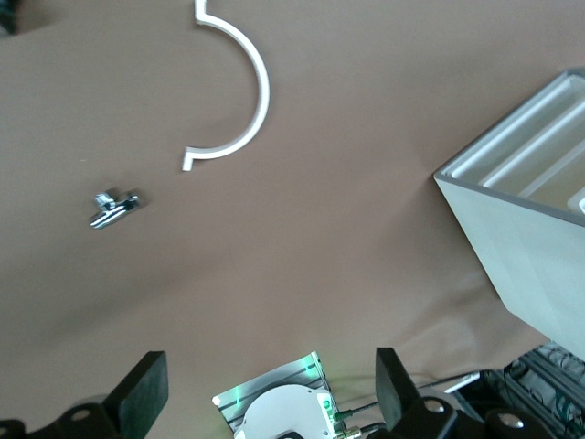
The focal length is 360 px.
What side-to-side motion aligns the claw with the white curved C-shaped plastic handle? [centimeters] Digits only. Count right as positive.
-9.0

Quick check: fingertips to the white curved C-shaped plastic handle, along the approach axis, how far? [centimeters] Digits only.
25.6

